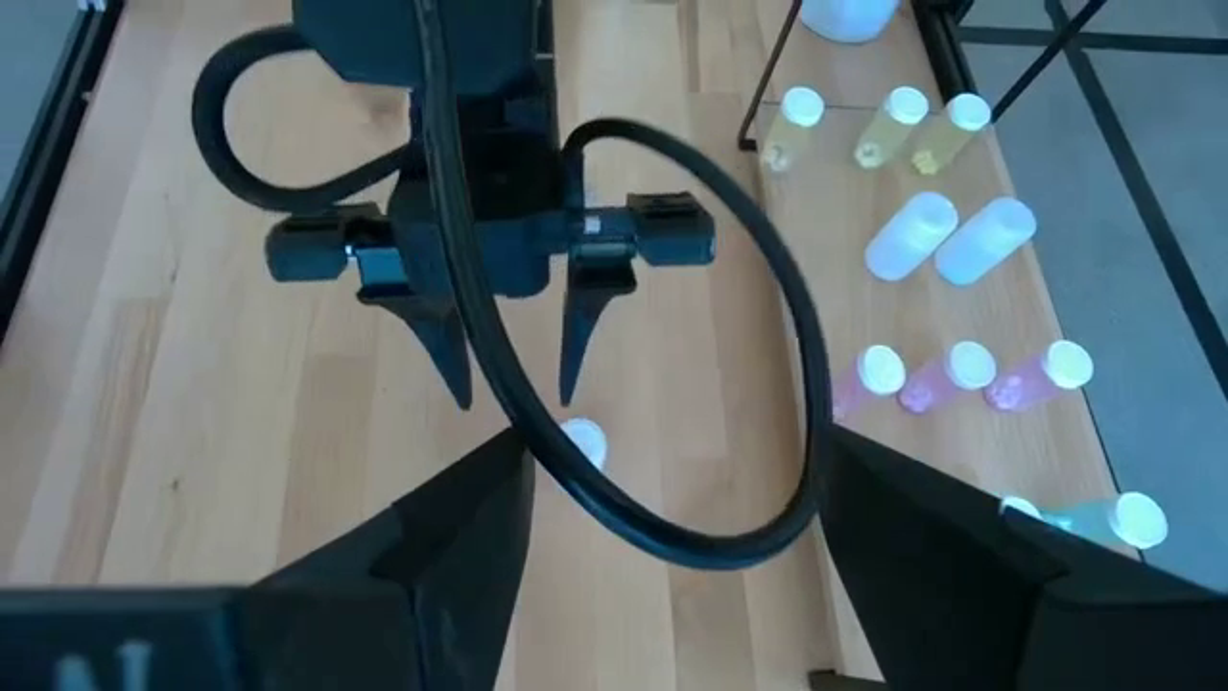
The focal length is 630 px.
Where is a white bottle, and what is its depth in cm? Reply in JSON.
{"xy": [1000, 229], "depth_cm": 38.8}
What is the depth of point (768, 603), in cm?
38.5
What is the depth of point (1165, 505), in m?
1.328
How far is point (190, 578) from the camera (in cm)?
35.9
